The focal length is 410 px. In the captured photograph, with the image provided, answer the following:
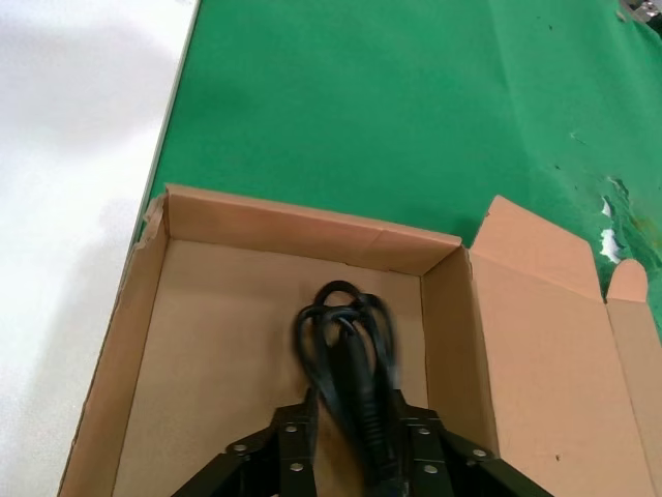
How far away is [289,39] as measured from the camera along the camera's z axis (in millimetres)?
333

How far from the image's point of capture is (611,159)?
0.417m

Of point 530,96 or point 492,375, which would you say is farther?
point 530,96

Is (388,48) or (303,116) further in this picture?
(388,48)

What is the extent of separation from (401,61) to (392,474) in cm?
33.4

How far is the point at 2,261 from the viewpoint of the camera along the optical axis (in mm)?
202

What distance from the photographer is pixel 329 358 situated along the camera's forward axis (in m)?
0.210

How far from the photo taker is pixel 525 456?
211 mm

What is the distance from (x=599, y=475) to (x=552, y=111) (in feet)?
1.107

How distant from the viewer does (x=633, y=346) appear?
324 mm

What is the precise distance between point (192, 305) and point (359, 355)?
0.322ft

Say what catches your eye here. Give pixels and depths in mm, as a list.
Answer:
- coil (347, 343): 205 mm

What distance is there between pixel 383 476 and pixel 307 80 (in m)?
0.281

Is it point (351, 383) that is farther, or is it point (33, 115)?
point (33, 115)

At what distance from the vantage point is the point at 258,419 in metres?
0.220

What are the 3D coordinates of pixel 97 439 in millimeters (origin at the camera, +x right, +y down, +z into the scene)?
(-97, 78, 165)

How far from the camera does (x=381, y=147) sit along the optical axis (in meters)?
0.323

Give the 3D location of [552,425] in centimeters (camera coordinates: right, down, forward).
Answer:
(12.8, 10.2, 23.4)
